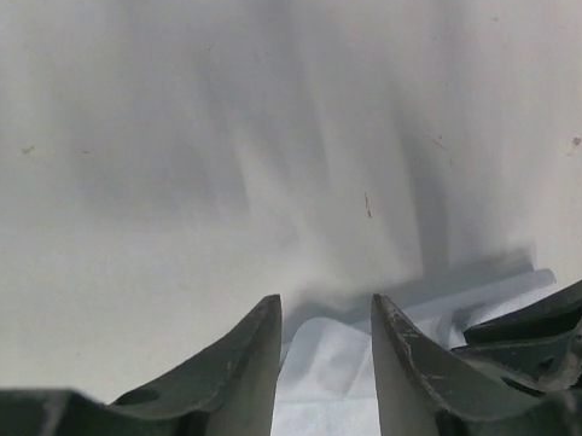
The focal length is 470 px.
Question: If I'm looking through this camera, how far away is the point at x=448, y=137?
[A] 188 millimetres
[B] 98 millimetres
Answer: [A]

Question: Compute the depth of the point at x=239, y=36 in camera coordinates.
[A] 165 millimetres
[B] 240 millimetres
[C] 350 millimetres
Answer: [A]

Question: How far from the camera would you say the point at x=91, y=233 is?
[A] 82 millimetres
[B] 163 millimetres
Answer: [B]

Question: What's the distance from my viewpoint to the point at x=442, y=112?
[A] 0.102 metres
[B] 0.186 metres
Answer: [B]

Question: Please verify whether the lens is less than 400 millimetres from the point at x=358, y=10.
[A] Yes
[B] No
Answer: [A]

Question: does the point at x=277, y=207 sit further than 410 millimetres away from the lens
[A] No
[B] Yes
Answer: [A]

